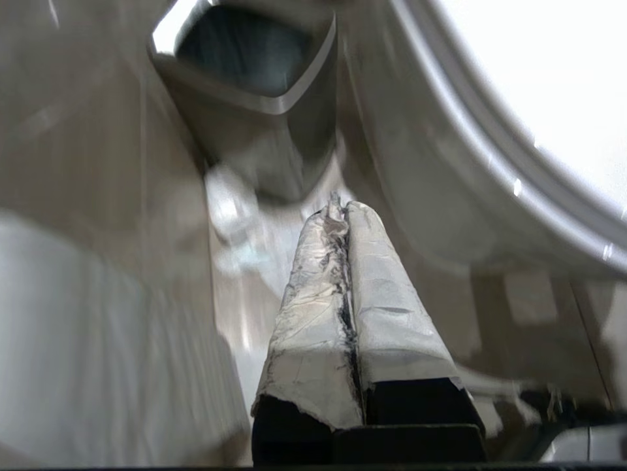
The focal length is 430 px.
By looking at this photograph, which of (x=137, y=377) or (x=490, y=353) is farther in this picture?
(x=490, y=353)

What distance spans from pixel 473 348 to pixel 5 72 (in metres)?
0.685

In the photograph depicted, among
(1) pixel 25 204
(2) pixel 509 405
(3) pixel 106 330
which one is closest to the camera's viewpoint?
(1) pixel 25 204

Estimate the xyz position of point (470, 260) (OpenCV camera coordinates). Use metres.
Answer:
(0.267, 0.042, 0.728)

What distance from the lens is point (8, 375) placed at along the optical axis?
0.887ft

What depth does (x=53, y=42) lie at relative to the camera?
0.374 metres

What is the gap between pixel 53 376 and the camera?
12.27 inches

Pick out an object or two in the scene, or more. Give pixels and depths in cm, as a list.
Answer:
- bin (256, 97): 53.1 cm

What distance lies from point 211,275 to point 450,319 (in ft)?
1.393

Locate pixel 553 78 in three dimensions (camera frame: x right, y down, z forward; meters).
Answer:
(0.179, -0.117, 0.321)

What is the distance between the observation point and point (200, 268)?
0.707 metres

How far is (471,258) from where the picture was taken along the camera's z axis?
723mm

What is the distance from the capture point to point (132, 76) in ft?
1.766

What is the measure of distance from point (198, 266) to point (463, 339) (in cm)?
45.0

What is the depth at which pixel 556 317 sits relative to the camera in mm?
694

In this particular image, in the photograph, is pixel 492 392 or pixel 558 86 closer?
pixel 558 86

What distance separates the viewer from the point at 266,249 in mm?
781

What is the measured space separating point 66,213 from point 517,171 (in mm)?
374
